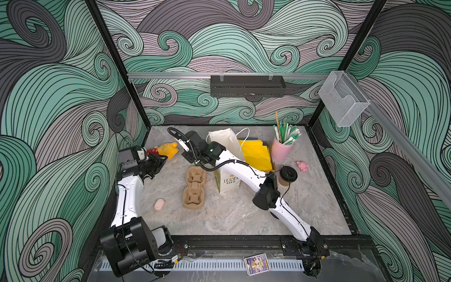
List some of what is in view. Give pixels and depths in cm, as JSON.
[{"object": "small picture card", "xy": [258, 263], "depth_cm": 69.3}, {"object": "pink straw holder cup", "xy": [280, 152], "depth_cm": 101.6}, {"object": "wrapped straws bundle", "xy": [286, 133], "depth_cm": 96.3}, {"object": "small pink toy", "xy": [303, 166], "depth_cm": 97.4}]
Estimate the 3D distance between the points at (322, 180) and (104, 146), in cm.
116.0
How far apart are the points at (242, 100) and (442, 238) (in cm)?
99.1
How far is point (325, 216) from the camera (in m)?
0.833
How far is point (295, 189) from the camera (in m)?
0.920
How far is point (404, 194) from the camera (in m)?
0.634
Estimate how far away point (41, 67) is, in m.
0.533
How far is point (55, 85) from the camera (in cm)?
57.4
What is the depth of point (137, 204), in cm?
47.9
